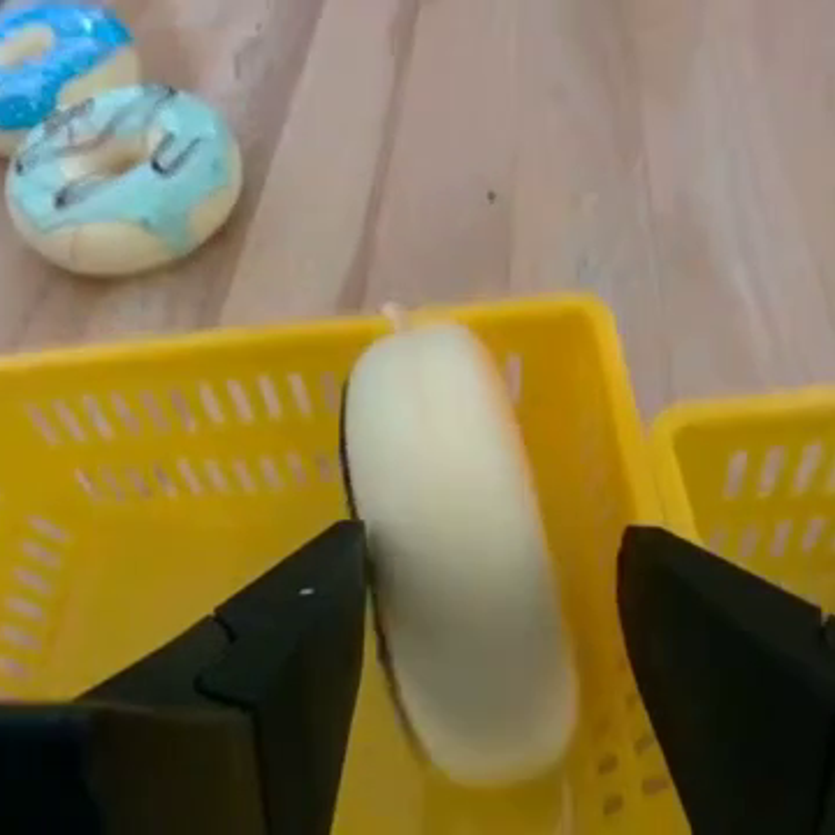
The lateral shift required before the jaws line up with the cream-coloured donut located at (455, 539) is 0.5 cm to the left.
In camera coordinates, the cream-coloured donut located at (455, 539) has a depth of 10.4 cm.
